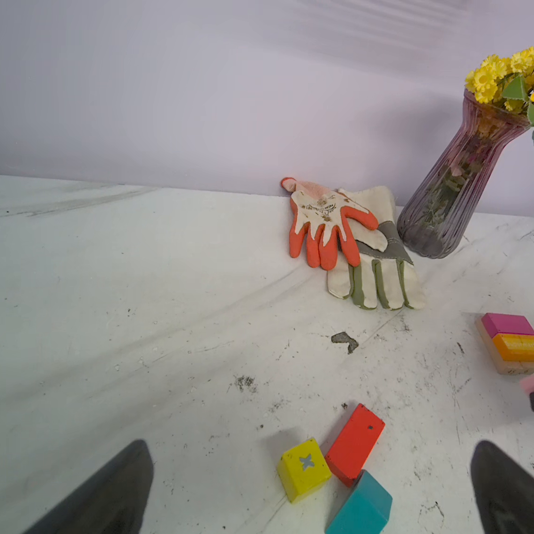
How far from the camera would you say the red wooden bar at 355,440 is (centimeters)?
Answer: The red wooden bar at 355,440 is at a depth of 27.9 centimeters.
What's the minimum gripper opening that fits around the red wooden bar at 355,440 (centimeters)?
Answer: The span of the red wooden bar at 355,440 from edge to edge is 3.0 centimeters.
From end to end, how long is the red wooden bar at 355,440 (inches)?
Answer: The object referred to as the red wooden bar at 355,440 is roughly 2.4 inches long.
